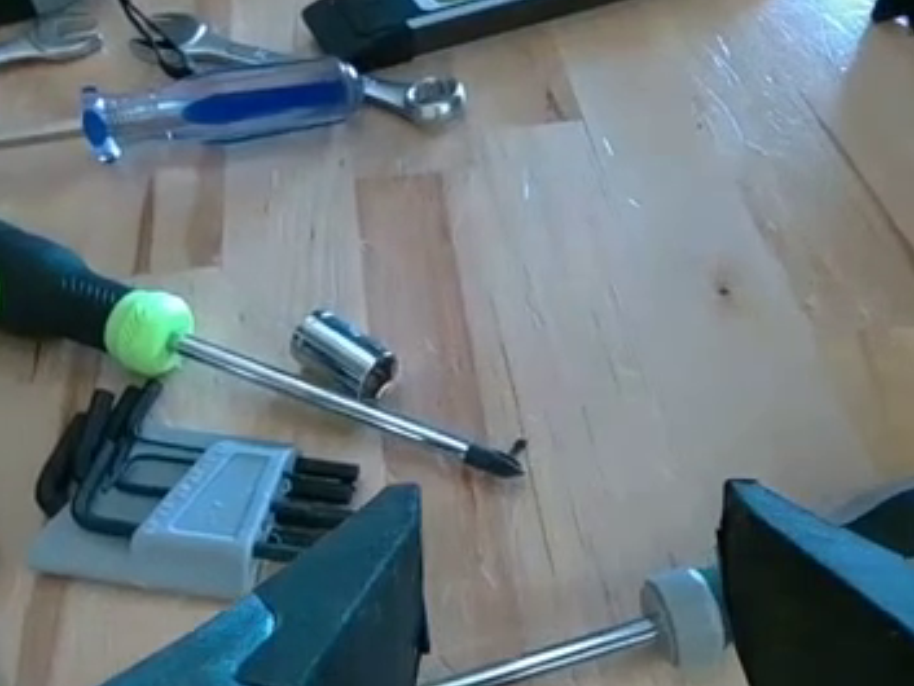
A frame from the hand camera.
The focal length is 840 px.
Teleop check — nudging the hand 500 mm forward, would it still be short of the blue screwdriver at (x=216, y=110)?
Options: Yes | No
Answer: No
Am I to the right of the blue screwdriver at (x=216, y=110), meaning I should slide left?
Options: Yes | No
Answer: Yes
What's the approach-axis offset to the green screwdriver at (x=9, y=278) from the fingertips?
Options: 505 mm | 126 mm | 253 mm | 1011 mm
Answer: 126 mm
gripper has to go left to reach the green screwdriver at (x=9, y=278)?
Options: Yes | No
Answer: Yes
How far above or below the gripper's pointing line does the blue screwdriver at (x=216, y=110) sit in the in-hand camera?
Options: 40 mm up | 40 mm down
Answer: 40 mm up
